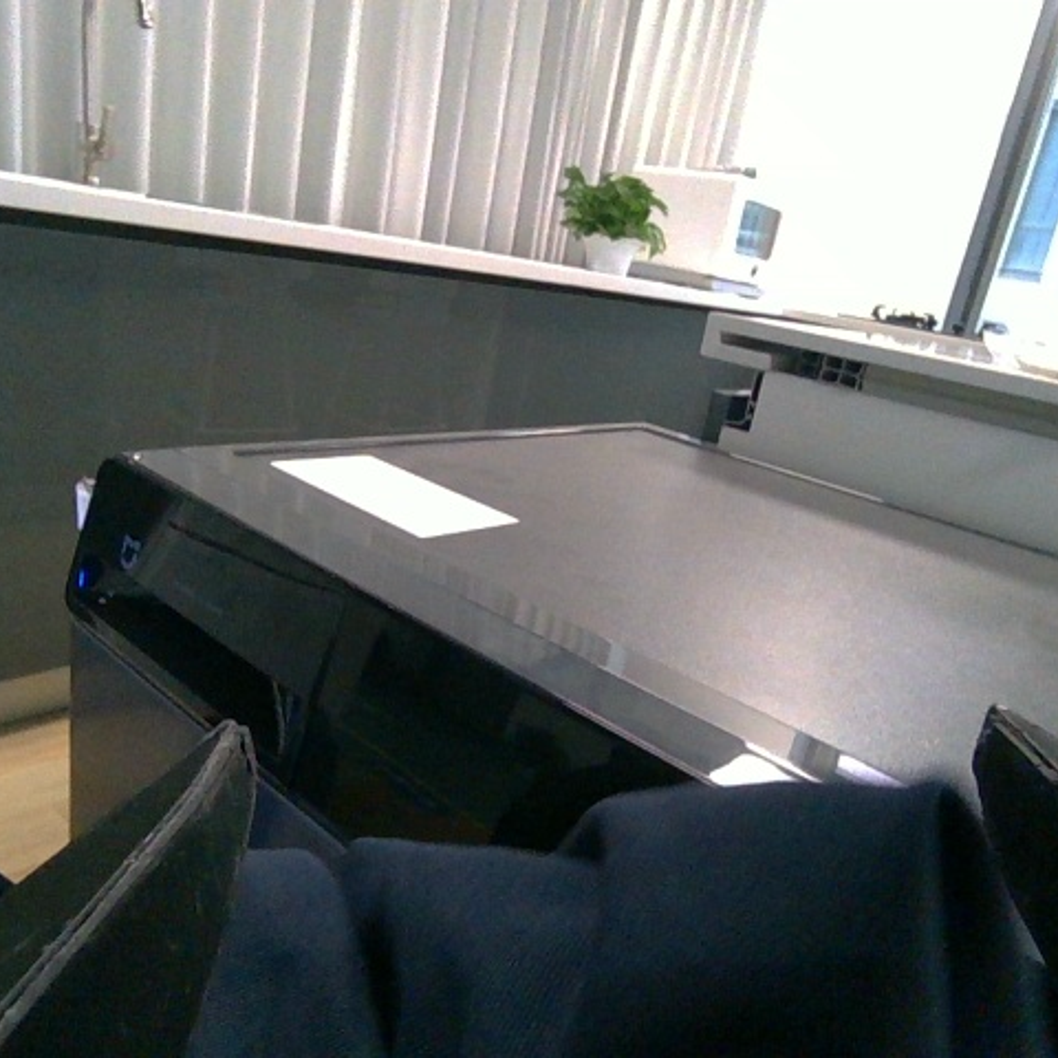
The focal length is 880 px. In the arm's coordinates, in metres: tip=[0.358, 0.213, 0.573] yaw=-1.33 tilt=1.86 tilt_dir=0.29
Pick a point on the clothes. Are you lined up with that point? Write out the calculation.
Clothes: pixel (697, 924)
Spot straight below the gripper: (529, 1008)
Gap right in the image ≈ 0.017 m
Gap up in the image ≈ -0.001 m
Image right, in the arm's axes = (cos(yaw), sin(yaw)) = (cos(-1.33), sin(-1.33)) = (0.238, -0.971)
Image up, in the arm's axes = (-sin(yaw), cos(yaw)) = (0.971, 0.238)
Move = gap right × image right + gap up × image up = 0.017 × (0.238, -0.971) + (-0.001) × (0.971, 0.238) = (0.003, -0.017) m
Goal = tip + move = (0.358, 0.213) + (0.003, -0.017) = (0.361, 0.196) m
Length of the move = √(0.003² + (-0.017)²) = 0.017 m
Lined up (within 0.02 m)? 0.017 < 0.02, so yes
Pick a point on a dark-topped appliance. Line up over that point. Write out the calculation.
Dark-topped appliance: pixel (741, 552)
Spot straight below the gripper: (529, 1008)
Gap right in the image ≈ 0.136 m
Gap up in the image ≈ 0.408 m
Image right, in the arm's axes = (cos(yaw), sin(yaw)) = (cos(-1.33), sin(-1.33)) = (0.238, -0.971)
Image up, in the arm's axes = (-sin(yaw), cos(yaw)) = (0.971, 0.238)
Move = gap right × image right + gap up × image up = 0.136 × (0.238, -0.971) + 0.408 × (0.971, 0.238) = (0.429, -0.035) m
Goal = tip + move = (0.358, 0.213) + (0.429, -0.035) = (0.787, 0.178) m
Length of the move = √(0.429² + (-0.035)²) = 0.430 m
Lined up already (within 0.02 m)? 0.430 ≥ 0.02, so no
